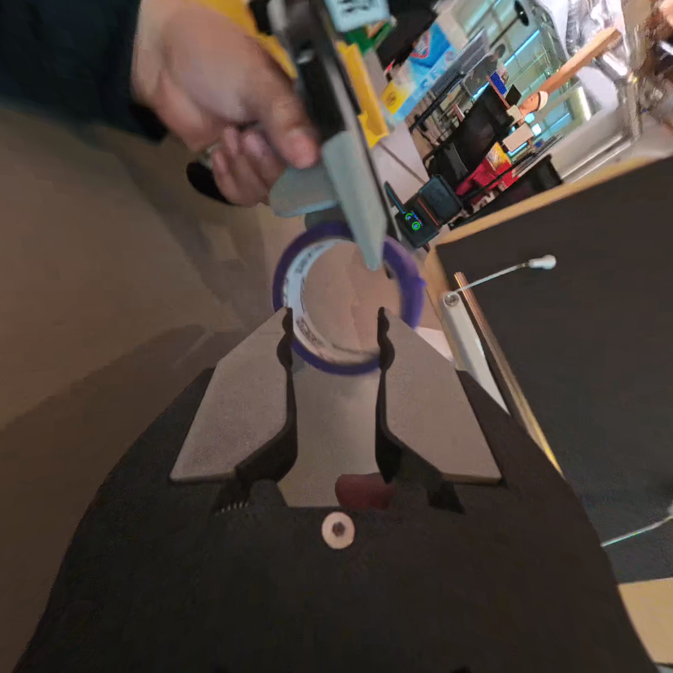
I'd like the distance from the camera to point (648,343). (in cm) about 21.4 cm
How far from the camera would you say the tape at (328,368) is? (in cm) about 17.4 cm
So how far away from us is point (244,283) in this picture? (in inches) about 9.0 in
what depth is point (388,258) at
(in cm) about 15.4 cm
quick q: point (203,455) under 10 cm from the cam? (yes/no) yes
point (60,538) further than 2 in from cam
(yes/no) yes
